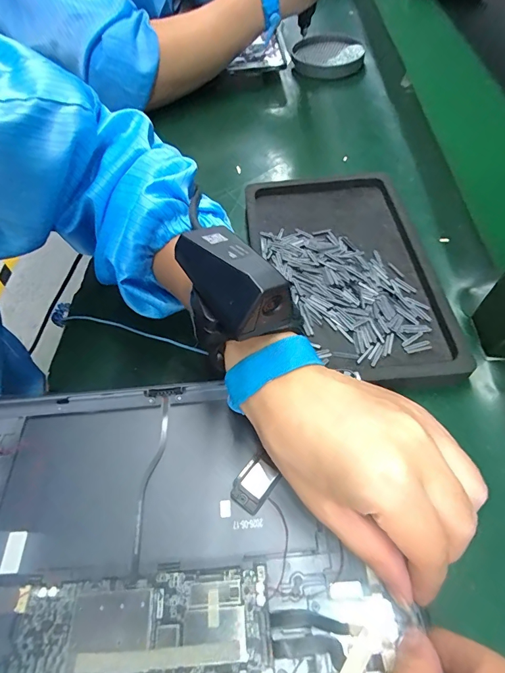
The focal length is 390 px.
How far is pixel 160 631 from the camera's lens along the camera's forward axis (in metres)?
0.183

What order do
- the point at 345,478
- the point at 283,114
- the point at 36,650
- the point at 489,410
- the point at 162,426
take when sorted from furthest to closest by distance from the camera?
1. the point at 283,114
2. the point at 489,410
3. the point at 162,426
4. the point at 36,650
5. the point at 345,478

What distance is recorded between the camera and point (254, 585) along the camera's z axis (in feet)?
0.632

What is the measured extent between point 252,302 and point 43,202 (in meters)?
0.170

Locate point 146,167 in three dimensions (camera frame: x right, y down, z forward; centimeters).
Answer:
(-6.9, -11.0, 25.1)

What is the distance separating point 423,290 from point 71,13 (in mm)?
502

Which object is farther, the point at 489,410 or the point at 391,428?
the point at 489,410

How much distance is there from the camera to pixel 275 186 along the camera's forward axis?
42.3 cm

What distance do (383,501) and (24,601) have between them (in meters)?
0.183

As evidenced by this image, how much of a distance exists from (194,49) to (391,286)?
1.750 ft

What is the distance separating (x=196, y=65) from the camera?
2.036 ft

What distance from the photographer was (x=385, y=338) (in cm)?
30.7

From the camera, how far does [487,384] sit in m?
0.290

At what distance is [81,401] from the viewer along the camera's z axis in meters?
0.259

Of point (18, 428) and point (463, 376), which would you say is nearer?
point (18, 428)

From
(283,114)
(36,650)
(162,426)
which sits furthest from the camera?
(283,114)

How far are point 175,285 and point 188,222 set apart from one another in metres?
0.044

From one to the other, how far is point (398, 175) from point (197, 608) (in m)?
0.453

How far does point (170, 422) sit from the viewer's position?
252mm

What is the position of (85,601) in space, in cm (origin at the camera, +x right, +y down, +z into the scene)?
(-8.3, 13.1, 19.2)

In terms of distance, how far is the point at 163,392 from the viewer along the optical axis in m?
0.260

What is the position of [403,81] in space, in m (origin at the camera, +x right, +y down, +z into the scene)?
(0.211, -0.356, 0.543)

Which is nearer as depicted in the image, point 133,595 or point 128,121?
point 133,595
